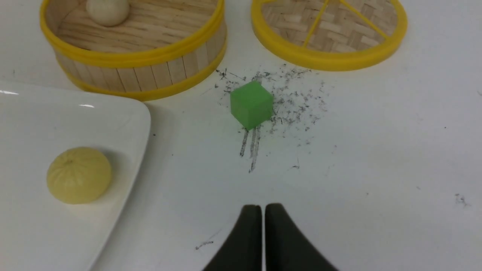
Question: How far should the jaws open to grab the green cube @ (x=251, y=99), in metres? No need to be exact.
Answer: 0.05 metres

